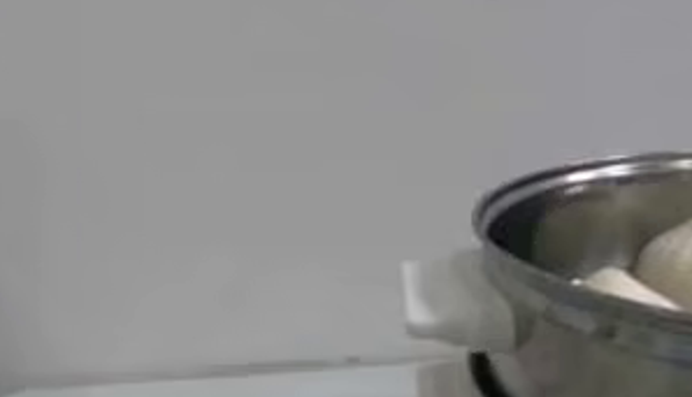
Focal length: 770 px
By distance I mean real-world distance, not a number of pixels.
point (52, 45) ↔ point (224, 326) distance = 28.6 centimeters
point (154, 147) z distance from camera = 66.2 centimeters
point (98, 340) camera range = 69.8 centimeters
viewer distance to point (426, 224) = 68.3 centimeters
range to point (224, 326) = 70.0 centimeters
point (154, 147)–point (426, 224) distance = 24.7 centimeters
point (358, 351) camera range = 70.8 centimeters
